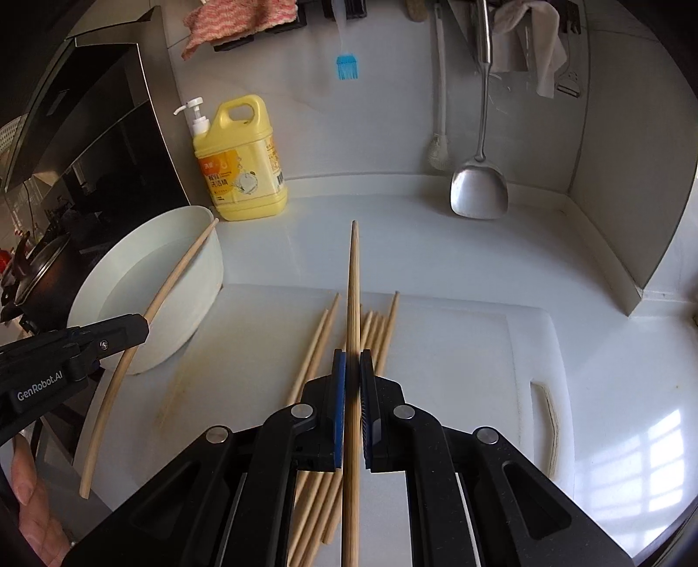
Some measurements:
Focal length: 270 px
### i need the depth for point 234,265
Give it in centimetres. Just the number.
36.1

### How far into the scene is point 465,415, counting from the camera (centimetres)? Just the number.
18.6

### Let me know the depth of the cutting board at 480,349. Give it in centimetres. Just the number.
22.5

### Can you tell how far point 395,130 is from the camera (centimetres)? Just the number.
37.7

